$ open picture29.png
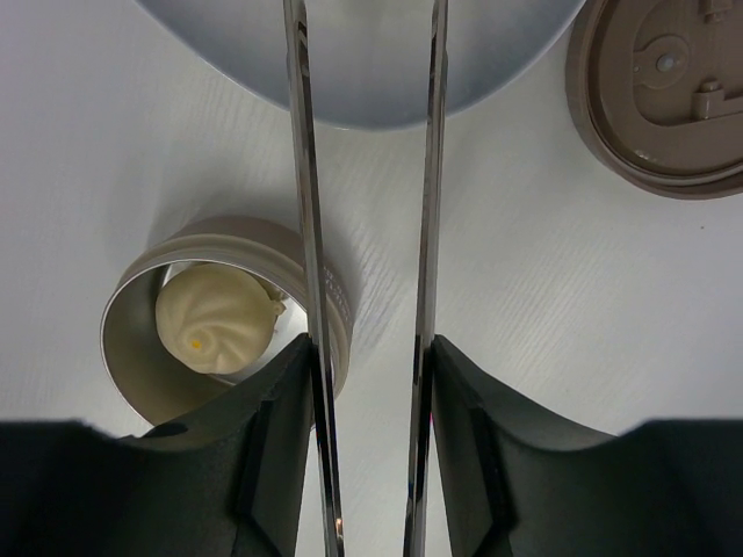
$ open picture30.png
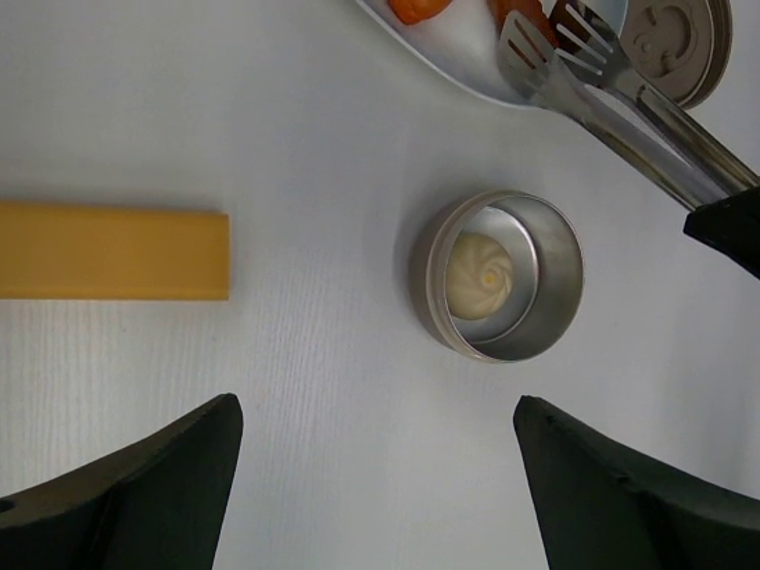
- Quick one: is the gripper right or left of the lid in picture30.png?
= left
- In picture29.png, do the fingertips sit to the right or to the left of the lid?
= left
